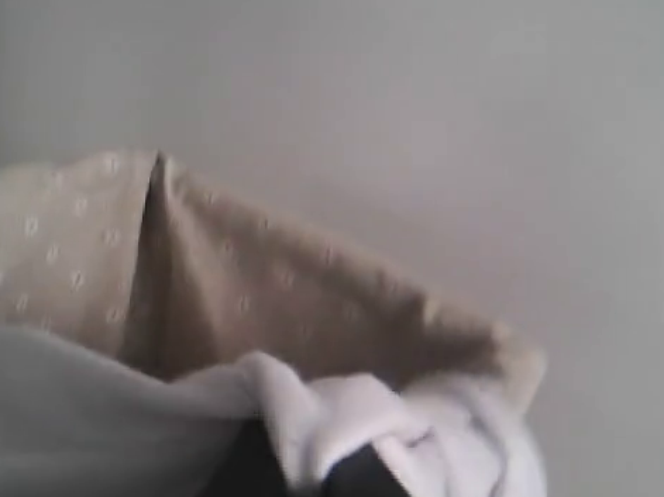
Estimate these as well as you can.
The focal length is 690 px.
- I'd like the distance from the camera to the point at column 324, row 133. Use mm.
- 437 millimeters
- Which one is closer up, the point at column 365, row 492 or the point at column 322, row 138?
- The point at column 365, row 492
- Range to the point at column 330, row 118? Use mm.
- 434 millimeters
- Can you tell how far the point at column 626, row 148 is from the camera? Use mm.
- 400 millimeters
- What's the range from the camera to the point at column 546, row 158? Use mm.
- 412 millimeters
